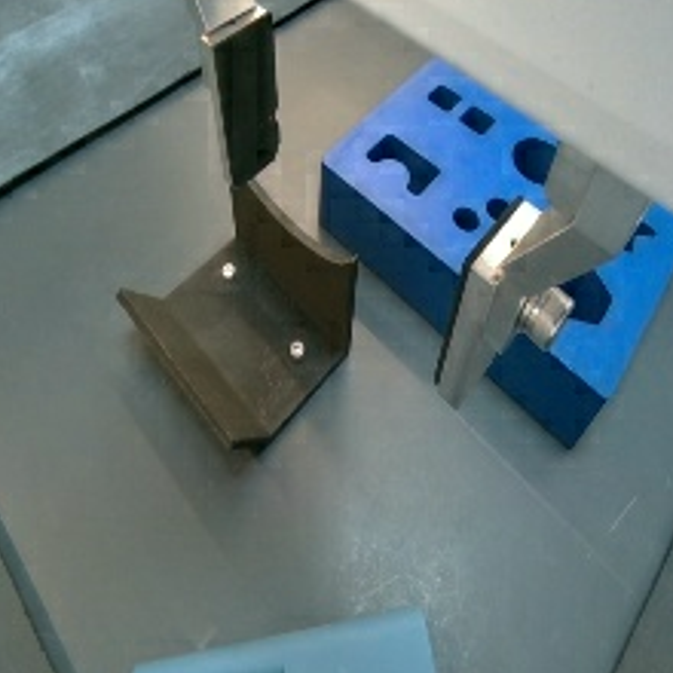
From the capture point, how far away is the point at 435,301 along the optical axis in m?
0.343

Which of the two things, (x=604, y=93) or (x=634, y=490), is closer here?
(x=604, y=93)

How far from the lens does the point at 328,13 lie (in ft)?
1.815

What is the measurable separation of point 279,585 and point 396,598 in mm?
67

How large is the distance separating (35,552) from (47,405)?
0.250 feet

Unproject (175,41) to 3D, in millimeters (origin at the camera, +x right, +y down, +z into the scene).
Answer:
(-160, -220, 469)

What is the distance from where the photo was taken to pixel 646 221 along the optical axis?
348 mm

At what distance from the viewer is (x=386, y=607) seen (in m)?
0.269

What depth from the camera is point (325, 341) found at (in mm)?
340

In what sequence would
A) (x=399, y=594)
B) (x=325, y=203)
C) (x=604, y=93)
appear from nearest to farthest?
(x=604, y=93), (x=399, y=594), (x=325, y=203)

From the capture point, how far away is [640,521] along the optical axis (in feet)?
0.981

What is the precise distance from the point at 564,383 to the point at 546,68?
0.256 meters

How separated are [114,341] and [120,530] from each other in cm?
10.9

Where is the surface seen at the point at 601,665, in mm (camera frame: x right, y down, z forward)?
(145, 135, 261)

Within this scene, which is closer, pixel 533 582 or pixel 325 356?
pixel 533 582

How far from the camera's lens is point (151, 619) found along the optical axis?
259 mm

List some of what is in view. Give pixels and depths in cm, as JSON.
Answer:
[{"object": "fixture", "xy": [240, 341], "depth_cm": 33.6}]

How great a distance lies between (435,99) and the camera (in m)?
0.416
